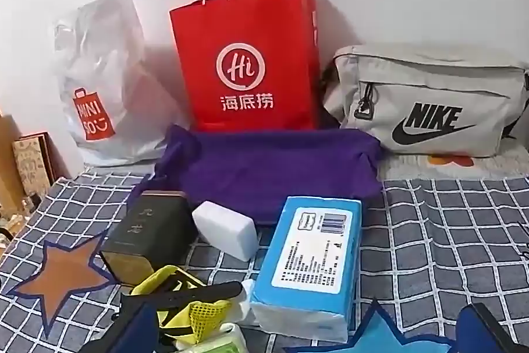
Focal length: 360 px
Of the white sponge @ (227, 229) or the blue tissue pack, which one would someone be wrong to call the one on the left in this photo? The blue tissue pack.
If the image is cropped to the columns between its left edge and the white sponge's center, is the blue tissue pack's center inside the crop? No.
